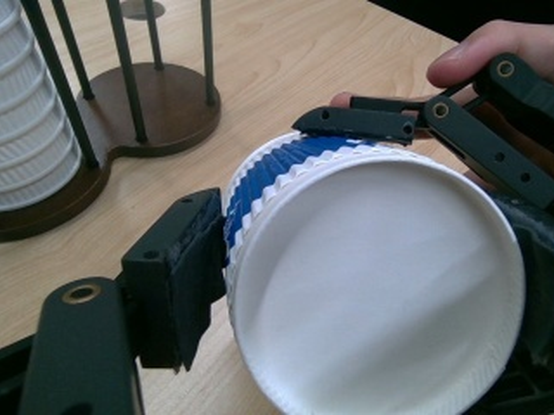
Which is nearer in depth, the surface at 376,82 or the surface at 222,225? the surface at 222,225
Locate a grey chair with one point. No grey chair in view, so I can't say.
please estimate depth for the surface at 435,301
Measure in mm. 77 millimeters
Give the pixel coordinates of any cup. 374,286
